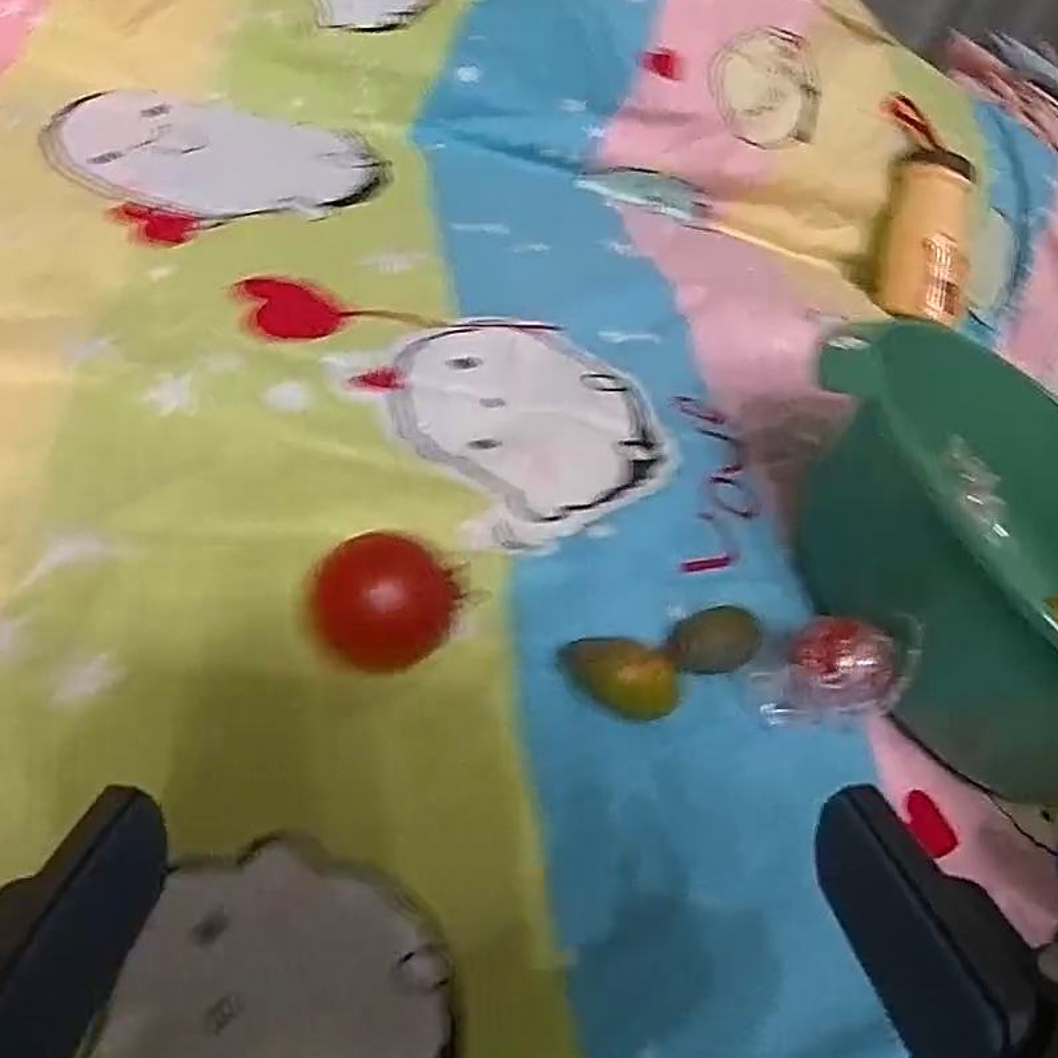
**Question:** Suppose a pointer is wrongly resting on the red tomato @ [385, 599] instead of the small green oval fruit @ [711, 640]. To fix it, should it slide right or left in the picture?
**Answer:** right

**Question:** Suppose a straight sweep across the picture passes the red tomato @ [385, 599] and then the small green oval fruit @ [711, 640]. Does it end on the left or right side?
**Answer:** right

